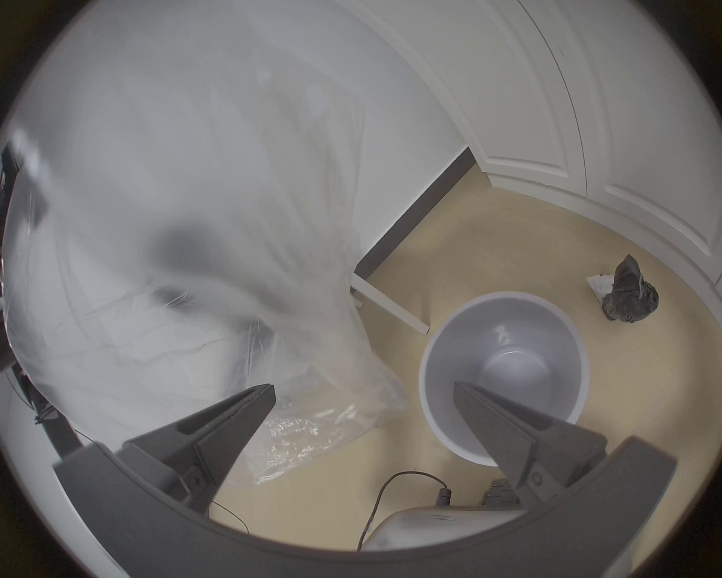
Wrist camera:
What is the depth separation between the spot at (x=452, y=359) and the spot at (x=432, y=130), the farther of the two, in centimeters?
32.0 cm
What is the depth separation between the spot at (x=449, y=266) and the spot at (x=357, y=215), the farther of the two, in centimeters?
14.4 cm
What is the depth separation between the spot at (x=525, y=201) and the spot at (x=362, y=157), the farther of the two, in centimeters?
15.9 cm
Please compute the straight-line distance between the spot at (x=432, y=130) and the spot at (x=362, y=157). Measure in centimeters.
33.4 cm
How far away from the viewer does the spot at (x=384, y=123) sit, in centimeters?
59.3 cm
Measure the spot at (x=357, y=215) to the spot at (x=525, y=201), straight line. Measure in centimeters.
63.6 cm
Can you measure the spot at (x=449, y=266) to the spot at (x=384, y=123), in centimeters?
59.2 cm
